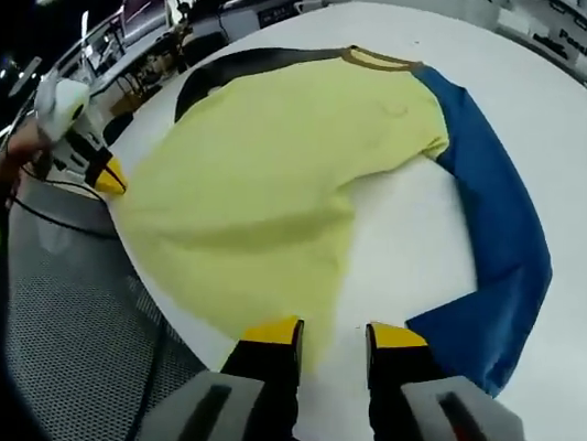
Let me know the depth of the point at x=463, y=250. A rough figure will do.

13 cm.

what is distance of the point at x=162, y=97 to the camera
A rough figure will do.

40 cm.

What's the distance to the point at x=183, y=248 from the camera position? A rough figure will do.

19 cm.

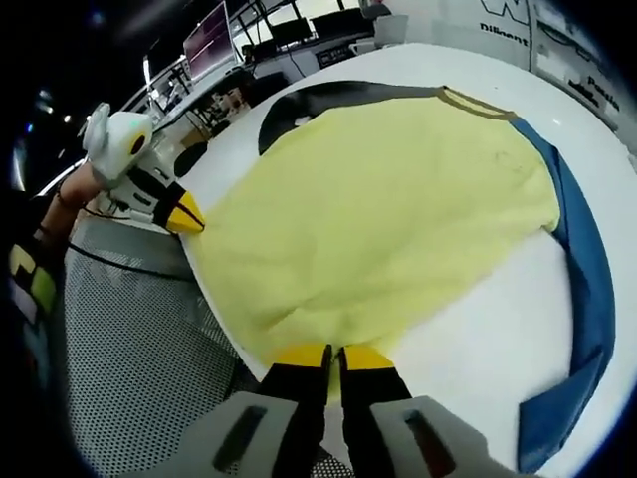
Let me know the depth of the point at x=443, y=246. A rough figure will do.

13 cm.

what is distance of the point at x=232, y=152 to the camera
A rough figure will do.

30 cm.

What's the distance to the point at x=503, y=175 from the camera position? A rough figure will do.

14 cm.

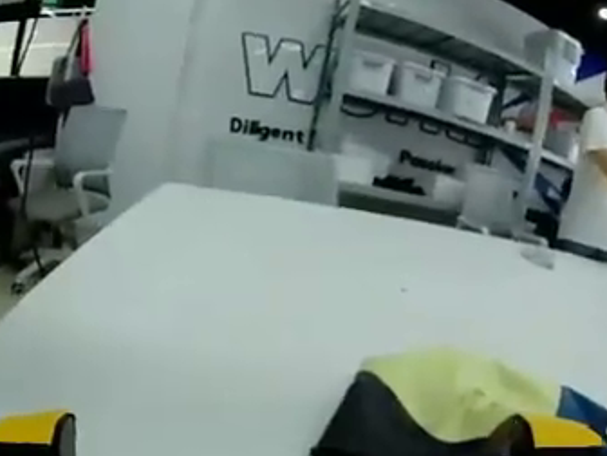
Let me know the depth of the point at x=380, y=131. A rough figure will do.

276 cm.

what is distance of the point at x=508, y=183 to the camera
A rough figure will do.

228 cm.

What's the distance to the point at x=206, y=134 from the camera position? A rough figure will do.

254 cm.

